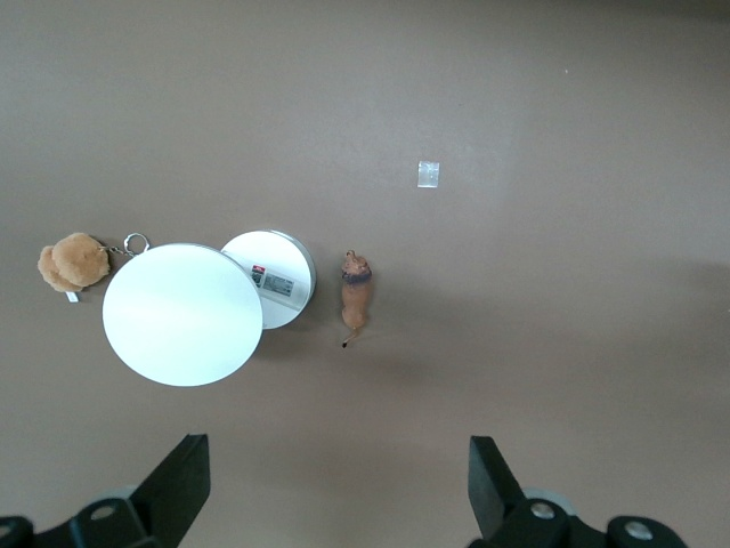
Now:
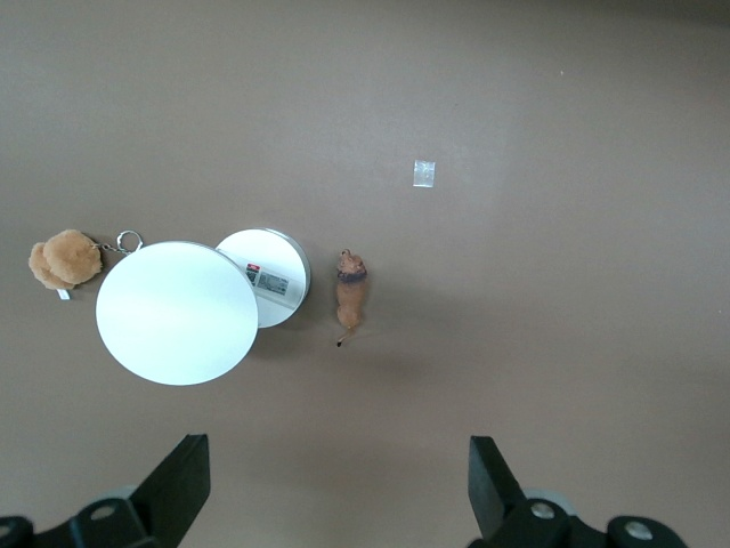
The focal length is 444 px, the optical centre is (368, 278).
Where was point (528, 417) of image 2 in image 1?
[534, 418]
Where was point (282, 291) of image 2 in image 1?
[287, 293]
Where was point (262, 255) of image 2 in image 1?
[268, 256]
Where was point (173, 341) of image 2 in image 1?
[179, 343]
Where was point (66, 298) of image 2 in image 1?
[75, 300]
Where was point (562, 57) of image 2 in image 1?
[567, 57]
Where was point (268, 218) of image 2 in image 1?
[273, 220]
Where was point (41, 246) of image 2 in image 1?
[50, 249]
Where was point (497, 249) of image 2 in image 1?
[502, 249]
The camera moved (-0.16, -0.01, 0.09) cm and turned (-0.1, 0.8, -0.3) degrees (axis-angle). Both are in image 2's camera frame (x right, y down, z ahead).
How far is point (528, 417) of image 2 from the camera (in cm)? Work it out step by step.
Same point in image 1: (534, 418)
Lens distortion: small
Without the rotation = (534, 418) rotated by (0.1, -0.8, 0.3) degrees = (526, 417)
Parallax in x = 526 - 528 = -2 px, too small to triangulate
Estimated depth: about 57.9 cm
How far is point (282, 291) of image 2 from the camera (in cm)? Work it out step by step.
Same point in image 1: (287, 293)
Lens distortion: small
Without the rotation = (287, 293) rotated by (0.1, -0.8, 0.3) degrees = (281, 292)
Parallax in x = 281 - 282 = -1 px, too small to triangulate
Estimated depth: about 52.8 cm
